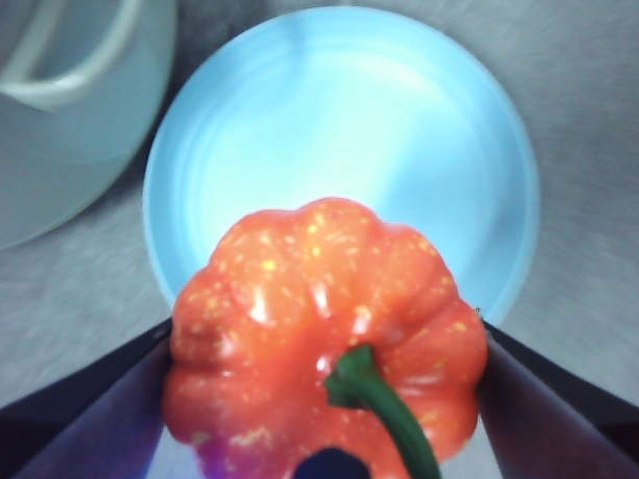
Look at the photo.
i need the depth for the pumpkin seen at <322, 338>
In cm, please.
10
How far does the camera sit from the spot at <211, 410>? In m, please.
0.09
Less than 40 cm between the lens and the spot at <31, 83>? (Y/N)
Y
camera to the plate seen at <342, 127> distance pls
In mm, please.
267
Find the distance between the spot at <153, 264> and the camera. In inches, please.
10
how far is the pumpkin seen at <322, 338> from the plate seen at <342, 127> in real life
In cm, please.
19
